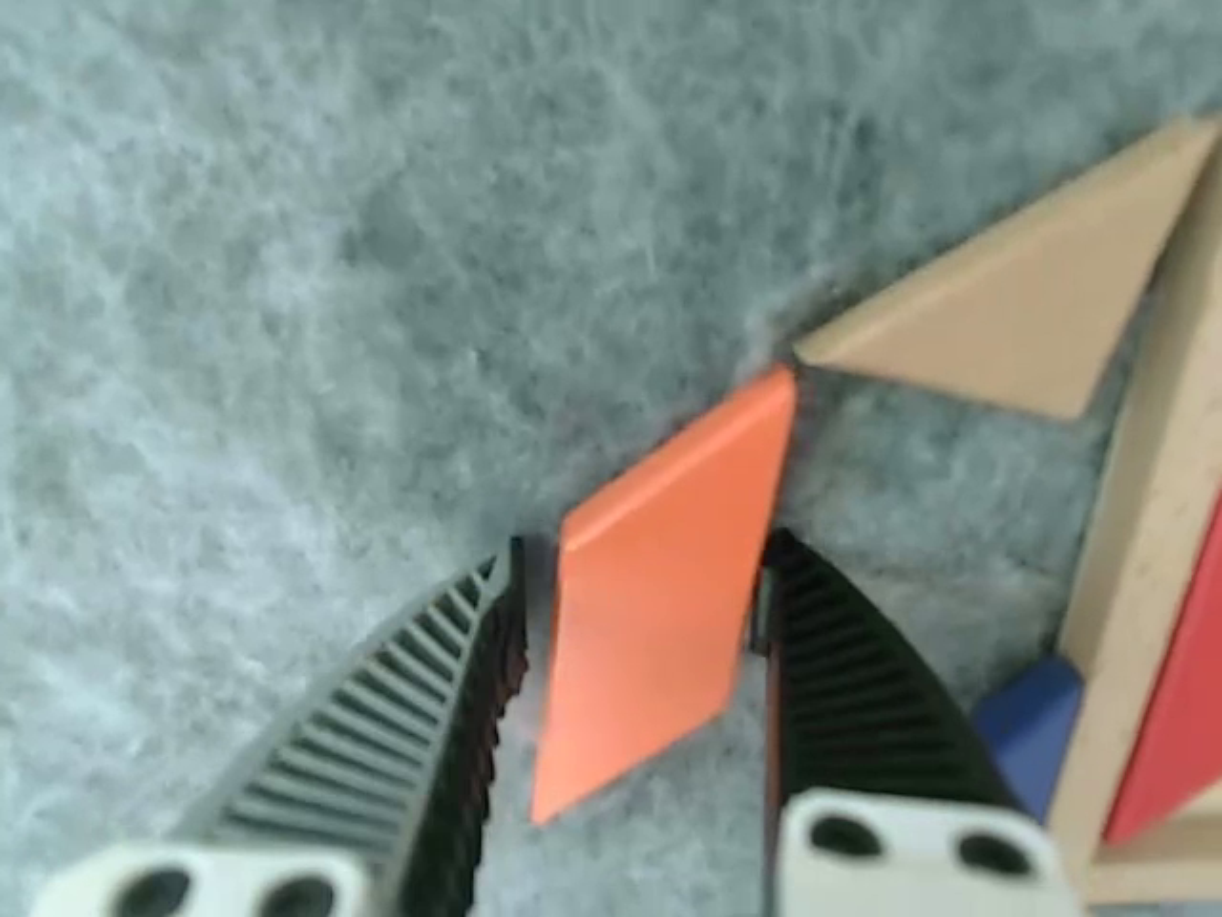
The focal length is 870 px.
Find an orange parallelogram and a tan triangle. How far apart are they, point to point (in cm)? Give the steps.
Orange parallelogram: at (669, 516), depth: about 9.7 cm
Tan triangle: at (993, 316), depth: about 9.1 cm
Difference in the image plane: about 4.0 cm
Depth difference = 9.7 - 9.1 = 0.6 cm
Distance = sqrt(difference in the image plane^2 + depth difference^2) = sqrt(4.0^2 + 0.6^2) = 4.0 cm
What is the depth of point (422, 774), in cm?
8.2
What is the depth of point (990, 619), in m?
0.116
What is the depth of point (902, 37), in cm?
8.5
